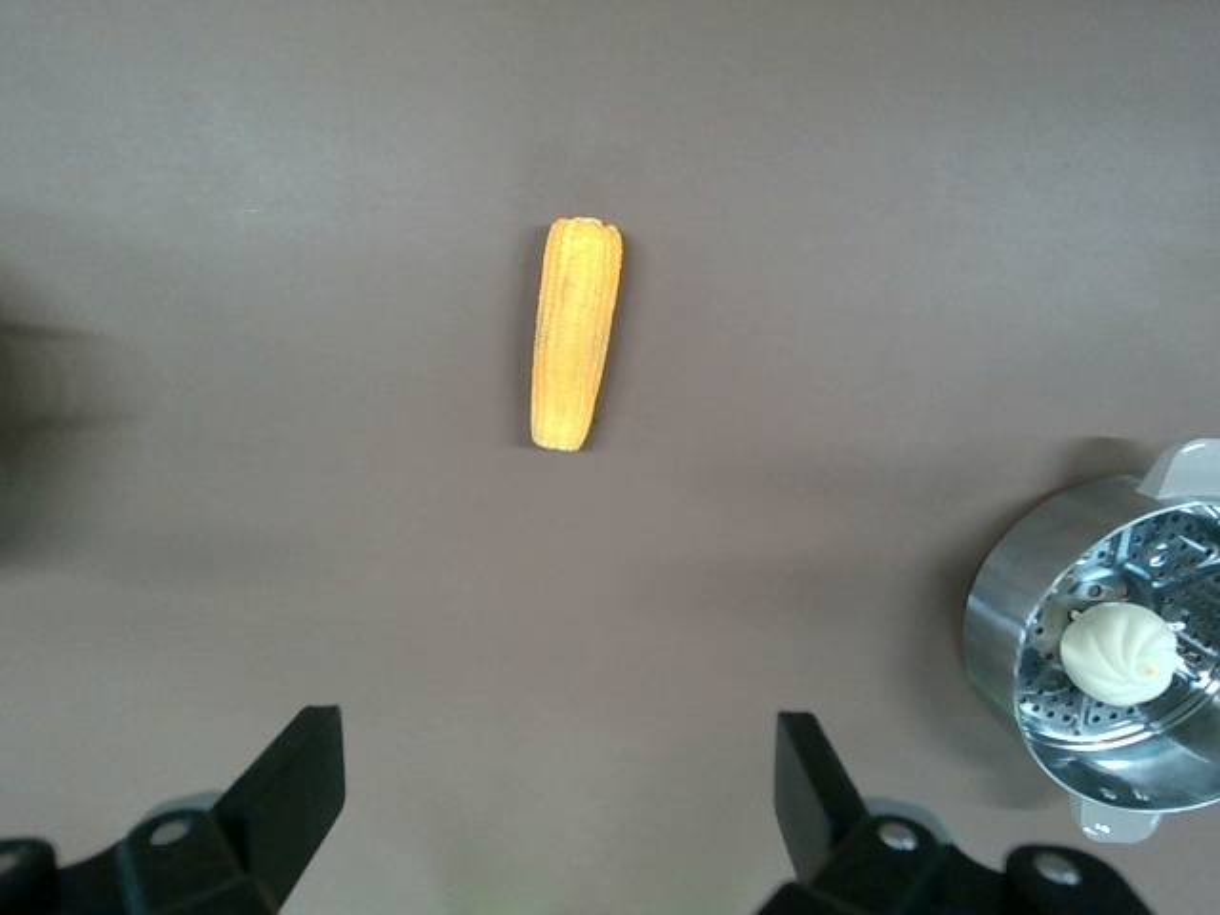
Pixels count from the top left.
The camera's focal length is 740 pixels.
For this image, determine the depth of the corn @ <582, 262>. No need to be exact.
47 centimeters
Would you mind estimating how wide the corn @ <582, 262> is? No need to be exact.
5 centimeters
